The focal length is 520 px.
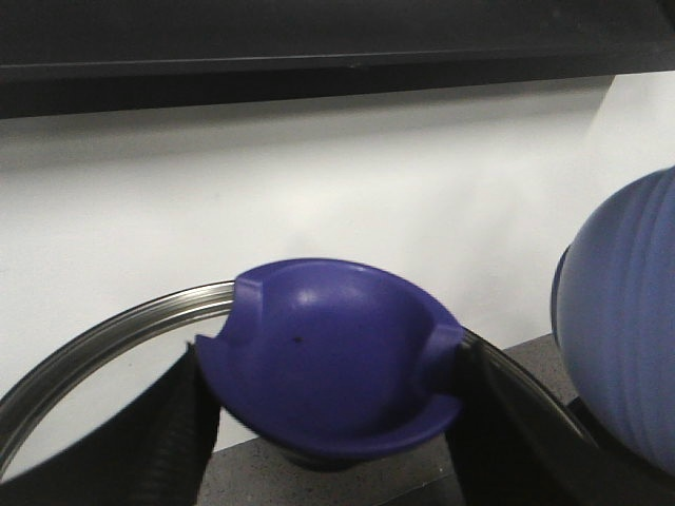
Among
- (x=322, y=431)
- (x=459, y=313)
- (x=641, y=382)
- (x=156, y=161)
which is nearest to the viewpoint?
(x=322, y=431)

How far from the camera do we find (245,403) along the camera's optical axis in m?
0.094

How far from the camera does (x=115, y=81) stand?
233mm

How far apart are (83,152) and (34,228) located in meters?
0.052

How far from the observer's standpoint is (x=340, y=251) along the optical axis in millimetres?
414

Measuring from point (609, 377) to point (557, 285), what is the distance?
5.0 centimetres

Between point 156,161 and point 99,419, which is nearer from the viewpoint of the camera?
point 156,161

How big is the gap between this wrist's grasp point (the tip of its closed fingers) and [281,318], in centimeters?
1.9

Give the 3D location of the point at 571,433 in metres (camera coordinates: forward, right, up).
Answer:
(0.080, 0.036, -0.031)

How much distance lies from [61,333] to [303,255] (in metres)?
0.169

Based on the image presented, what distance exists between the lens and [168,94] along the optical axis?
0.814 ft

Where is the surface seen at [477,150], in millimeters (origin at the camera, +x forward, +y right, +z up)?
(439, 117, 69)

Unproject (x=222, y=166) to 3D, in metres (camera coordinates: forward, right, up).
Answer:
(0.339, -0.076, 0.043)

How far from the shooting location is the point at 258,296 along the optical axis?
0.120m

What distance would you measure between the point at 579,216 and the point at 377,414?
1.633 ft

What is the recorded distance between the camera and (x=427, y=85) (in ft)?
1.032

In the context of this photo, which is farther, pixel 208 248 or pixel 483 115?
pixel 483 115

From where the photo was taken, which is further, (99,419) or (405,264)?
(405,264)

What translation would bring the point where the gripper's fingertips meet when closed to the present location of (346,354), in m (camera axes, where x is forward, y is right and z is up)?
(0.003, 0.002, 0.005)

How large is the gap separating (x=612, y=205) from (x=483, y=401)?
18.7 cm

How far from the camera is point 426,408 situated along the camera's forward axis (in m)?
0.102

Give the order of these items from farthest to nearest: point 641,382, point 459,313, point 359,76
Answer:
1. point 459,313
2. point 359,76
3. point 641,382

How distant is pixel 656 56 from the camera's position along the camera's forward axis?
39.2 cm

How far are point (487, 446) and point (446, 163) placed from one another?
14.34 inches

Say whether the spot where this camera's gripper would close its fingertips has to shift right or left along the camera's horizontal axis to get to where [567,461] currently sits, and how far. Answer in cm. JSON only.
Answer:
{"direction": "right", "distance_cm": 3.2}

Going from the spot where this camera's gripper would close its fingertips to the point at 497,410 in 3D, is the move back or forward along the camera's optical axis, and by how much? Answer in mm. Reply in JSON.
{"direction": "back", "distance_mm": 32}

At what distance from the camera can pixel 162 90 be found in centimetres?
24.5
